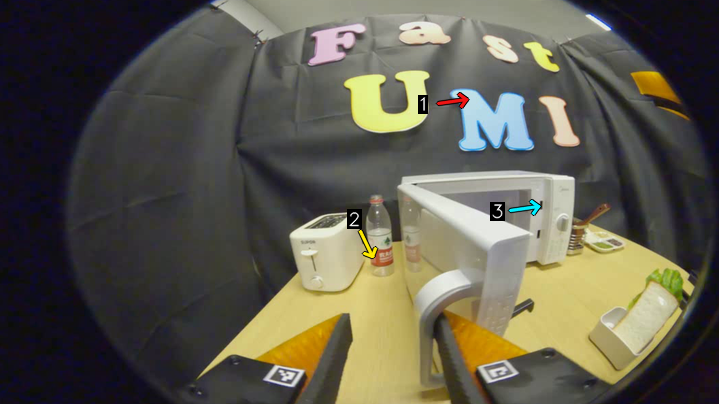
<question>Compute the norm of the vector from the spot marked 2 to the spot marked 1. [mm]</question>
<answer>791 mm</answer>
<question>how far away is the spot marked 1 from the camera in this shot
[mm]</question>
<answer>742 mm</answer>
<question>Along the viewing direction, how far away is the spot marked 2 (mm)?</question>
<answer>580 mm</answer>
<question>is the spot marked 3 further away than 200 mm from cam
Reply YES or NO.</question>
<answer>YES</answer>
